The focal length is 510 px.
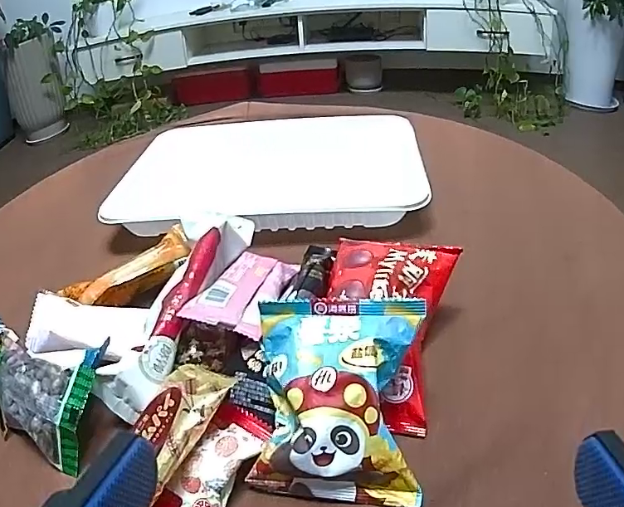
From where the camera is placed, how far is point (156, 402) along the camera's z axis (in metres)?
0.213

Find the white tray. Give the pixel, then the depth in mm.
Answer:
(272, 167), 464 mm

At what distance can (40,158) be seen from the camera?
6.357ft

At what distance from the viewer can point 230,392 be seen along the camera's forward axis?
21.3 centimetres

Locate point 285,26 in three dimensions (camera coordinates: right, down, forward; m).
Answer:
(-0.129, -0.952, 1.983)

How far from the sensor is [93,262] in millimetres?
364

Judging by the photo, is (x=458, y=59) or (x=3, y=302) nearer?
(x=3, y=302)

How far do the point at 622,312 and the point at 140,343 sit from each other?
11.04 inches

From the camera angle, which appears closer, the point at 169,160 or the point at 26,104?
the point at 169,160

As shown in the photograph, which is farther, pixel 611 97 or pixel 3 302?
pixel 611 97

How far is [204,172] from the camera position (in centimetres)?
47.5

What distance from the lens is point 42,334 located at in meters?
0.258

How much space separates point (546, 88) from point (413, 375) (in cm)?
198.3

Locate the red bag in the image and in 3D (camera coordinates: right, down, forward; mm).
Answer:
(396, 280), at (42, 13, 254)

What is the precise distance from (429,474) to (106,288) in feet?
0.729

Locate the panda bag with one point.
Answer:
[338,421]

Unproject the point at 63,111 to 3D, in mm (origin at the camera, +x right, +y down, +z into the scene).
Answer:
(-1137, -653, 2058)

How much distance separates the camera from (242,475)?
206 mm

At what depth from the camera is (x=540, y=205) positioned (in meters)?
0.375

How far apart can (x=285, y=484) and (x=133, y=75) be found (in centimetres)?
204.8
